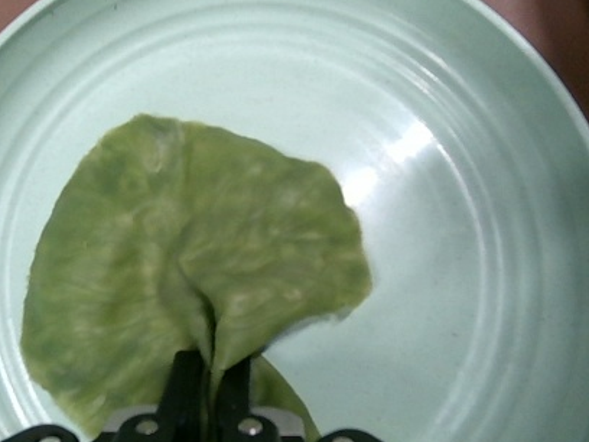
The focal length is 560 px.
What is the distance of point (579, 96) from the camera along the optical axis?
0.20 m

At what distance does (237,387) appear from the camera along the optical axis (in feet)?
0.46

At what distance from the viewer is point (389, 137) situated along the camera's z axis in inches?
7.27

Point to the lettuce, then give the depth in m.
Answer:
[192, 272], 0.157 m

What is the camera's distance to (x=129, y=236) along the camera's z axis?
0.16m

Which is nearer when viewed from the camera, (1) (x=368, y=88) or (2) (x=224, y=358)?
(2) (x=224, y=358)

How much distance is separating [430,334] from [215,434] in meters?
0.07

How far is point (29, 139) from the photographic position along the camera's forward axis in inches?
6.74

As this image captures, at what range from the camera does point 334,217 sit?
0.17 metres

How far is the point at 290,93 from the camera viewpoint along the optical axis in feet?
0.61

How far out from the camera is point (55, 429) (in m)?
0.12

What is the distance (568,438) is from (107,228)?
13.9cm

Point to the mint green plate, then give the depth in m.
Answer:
(503, 201), 0.179 m

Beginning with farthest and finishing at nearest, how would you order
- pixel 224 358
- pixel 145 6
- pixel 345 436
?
1. pixel 145 6
2. pixel 224 358
3. pixel 345 436

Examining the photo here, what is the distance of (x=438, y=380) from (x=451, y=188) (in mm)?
59

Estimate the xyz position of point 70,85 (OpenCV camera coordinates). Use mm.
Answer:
(-73, -44, 174)

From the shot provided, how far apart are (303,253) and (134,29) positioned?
3.60 inches

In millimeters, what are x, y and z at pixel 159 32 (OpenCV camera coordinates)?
(-45, -63, 180)

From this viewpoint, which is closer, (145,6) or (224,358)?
(224,358)
